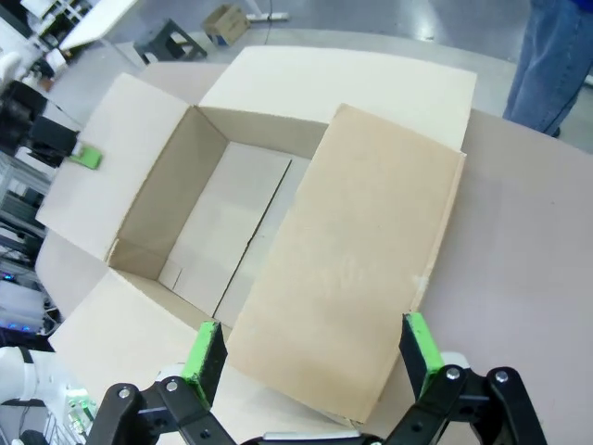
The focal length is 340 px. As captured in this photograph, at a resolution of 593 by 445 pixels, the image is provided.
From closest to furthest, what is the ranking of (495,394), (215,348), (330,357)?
(495,394) < (215,348) < (330,357)

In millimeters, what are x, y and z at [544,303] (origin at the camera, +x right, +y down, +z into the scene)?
(250, 69, 262)

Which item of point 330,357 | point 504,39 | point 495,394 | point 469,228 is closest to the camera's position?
point 495,394

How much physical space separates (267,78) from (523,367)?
43.7 cm

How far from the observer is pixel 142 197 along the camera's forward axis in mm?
385

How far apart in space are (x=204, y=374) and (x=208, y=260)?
34.5cm

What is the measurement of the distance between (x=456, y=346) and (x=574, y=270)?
150mm

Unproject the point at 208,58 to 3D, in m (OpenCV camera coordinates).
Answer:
(-0.541, -1.135, 1.956)

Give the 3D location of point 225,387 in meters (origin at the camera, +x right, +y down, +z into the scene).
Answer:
(-0.060, 0.141, 0.285)

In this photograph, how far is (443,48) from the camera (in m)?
1.300

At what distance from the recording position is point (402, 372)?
30.9 cm

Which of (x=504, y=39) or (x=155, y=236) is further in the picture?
(x=504, y=39)

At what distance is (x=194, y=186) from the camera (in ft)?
1.521

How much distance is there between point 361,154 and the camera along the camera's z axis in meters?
0.258

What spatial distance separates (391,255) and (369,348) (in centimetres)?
6.8

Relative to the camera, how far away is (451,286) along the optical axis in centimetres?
31.5

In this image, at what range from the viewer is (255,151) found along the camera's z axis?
0.472 meters

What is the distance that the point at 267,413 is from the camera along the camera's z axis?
0.260m

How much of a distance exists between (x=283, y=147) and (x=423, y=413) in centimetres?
40.4

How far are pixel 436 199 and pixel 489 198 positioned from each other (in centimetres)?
13.0

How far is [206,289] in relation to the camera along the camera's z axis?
1.411ft

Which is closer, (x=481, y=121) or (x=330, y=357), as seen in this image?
(x=330, y=357)

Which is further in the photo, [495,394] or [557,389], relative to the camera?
[557,389]
